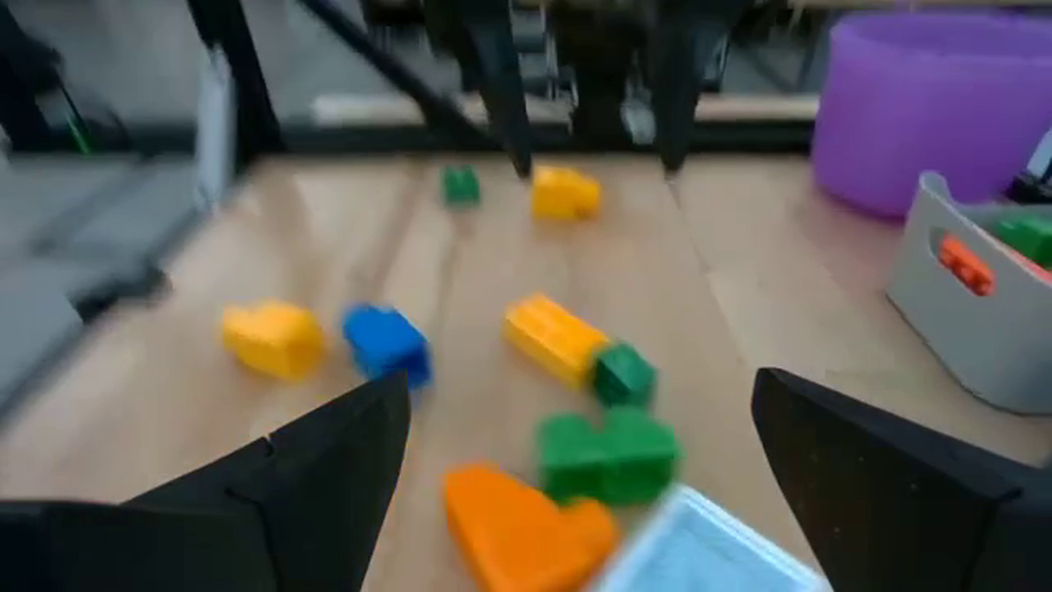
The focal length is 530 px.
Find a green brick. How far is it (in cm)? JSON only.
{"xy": [622, 377], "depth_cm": 27.2}
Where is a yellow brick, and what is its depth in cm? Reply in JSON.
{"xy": [546, 331], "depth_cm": 31.5}
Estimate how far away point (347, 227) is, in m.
0.46
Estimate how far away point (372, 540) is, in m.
0.09
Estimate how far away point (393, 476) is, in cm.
9.6
